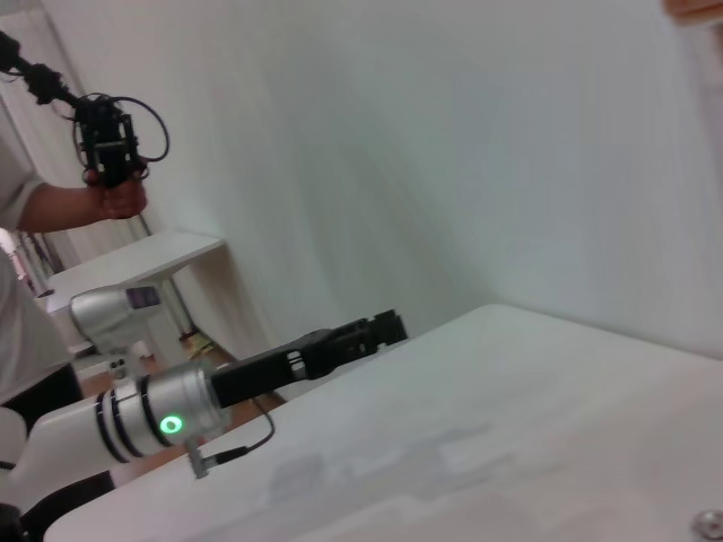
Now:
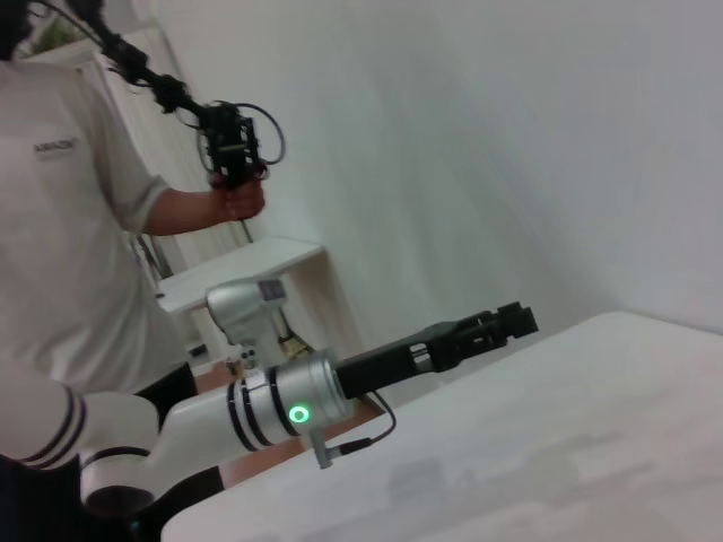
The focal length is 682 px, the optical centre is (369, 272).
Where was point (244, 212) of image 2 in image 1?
[124, 211]
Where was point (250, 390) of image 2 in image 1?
[119, 400]
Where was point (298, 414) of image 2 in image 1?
[170, 425]
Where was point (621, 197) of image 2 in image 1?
[495, 198]
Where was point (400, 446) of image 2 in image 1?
[284, 446]
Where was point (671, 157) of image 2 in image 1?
[536, 163]
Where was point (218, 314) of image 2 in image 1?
[83, 323]
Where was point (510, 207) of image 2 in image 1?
[397, 205]
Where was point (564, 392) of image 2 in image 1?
[441, 386]
